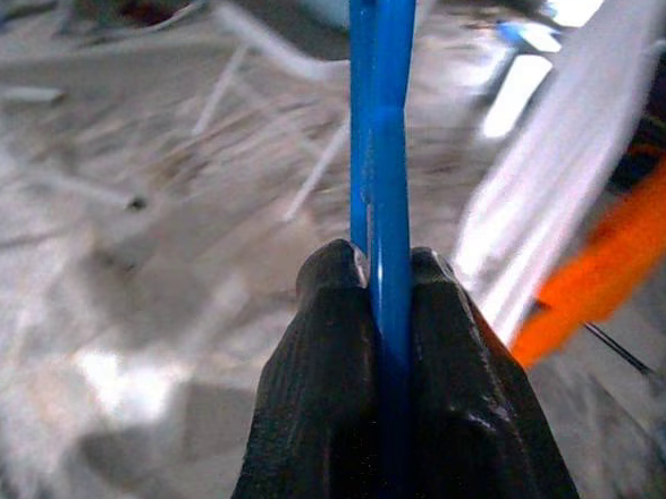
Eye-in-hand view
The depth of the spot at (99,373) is 81.4 cm.
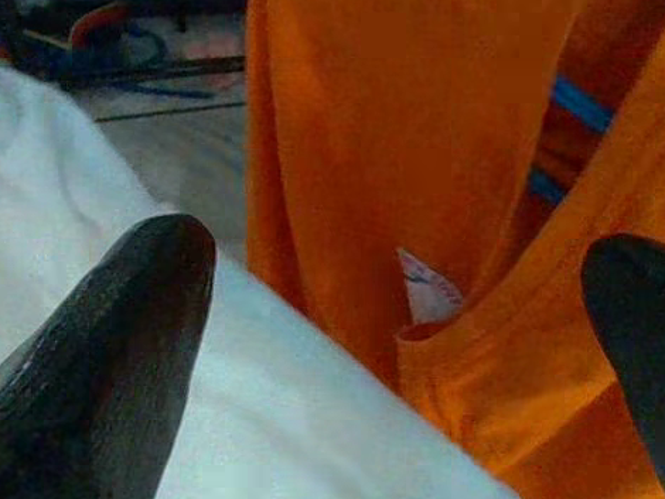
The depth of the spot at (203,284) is 9.9 cm.
